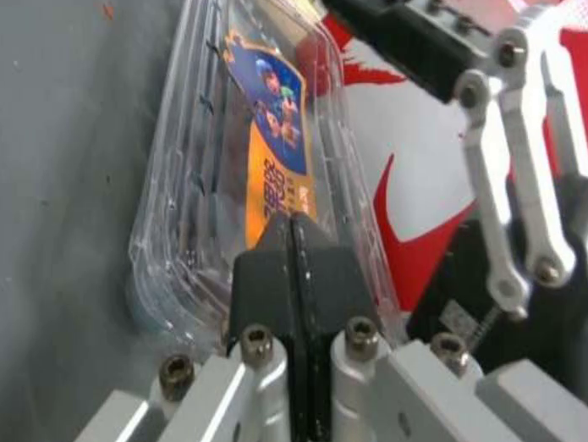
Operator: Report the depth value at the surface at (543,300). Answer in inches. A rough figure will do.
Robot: 5in
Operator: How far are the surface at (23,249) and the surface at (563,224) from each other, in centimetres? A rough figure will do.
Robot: 16cm
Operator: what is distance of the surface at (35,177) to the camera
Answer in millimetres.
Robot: 113mm
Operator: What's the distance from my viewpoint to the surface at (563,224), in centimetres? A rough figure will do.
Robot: 13cm
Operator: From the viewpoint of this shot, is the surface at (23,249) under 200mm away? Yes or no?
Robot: yes
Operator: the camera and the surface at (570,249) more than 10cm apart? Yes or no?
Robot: yes
